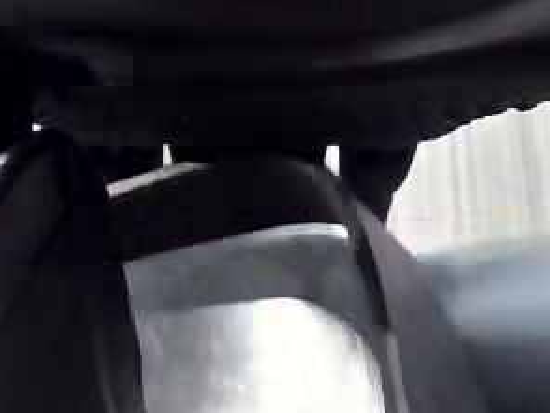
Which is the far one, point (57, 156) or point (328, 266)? Point (328, 266).
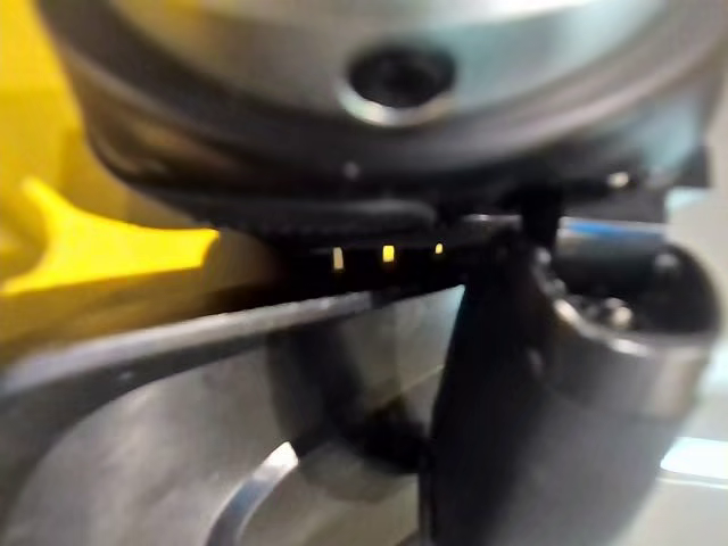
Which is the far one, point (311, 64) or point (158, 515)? Point (158, 515).
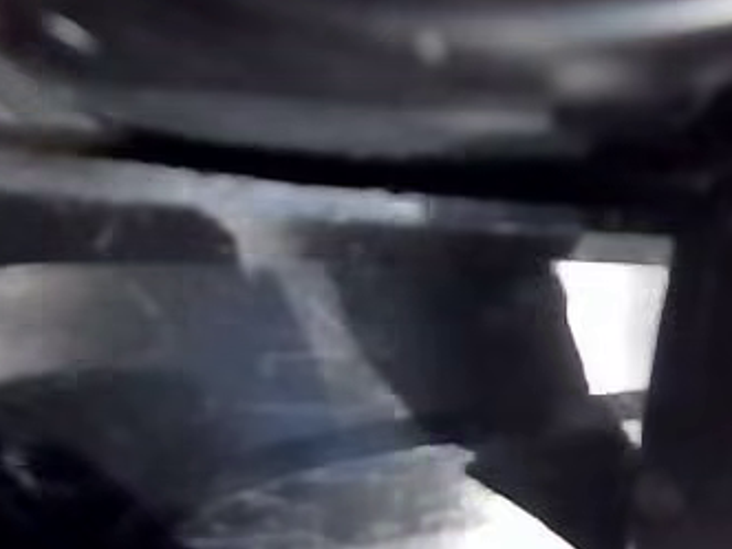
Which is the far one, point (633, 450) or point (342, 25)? Point (633, 450).
